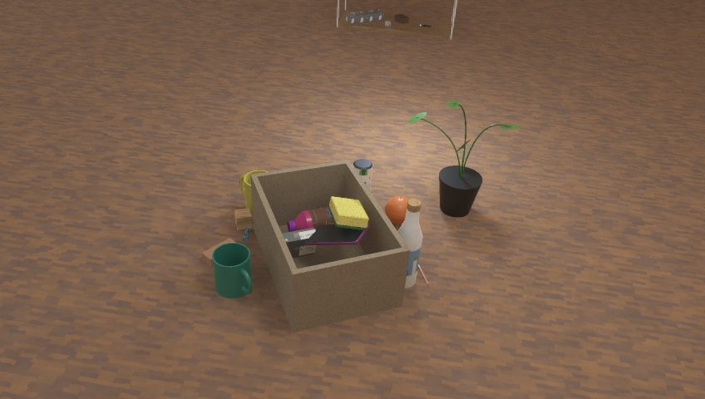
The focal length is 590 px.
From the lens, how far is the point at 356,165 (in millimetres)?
1590

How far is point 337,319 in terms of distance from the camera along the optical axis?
1.30 meters

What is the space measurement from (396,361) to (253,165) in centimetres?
83.2

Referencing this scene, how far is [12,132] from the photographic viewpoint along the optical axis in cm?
188.8

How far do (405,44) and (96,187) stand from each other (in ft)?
5.25

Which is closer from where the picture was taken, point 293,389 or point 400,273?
point 293,389

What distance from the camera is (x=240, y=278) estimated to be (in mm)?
1319

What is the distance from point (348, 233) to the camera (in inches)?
53.80

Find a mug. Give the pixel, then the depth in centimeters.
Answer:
[232,276], 130.5 centimeters

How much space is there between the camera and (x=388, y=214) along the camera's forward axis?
1577 mm

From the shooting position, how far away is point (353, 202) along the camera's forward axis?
4.647ft

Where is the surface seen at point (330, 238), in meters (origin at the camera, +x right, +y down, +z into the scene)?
(-0.052, 0.092, 1.376)

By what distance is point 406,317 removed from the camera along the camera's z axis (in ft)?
4.36

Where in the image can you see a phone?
(335,236)

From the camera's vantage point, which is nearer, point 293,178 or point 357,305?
point 357,305

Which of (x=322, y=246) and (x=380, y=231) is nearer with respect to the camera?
(x=380, y=231)

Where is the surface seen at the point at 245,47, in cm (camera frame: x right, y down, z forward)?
(-47.1, -66.9, 259.1)

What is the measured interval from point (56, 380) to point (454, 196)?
1.03 metres

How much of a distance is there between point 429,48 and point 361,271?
1.73m

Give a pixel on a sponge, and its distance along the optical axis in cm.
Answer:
[348,214], 133.9 cm

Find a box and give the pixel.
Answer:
(299,242)
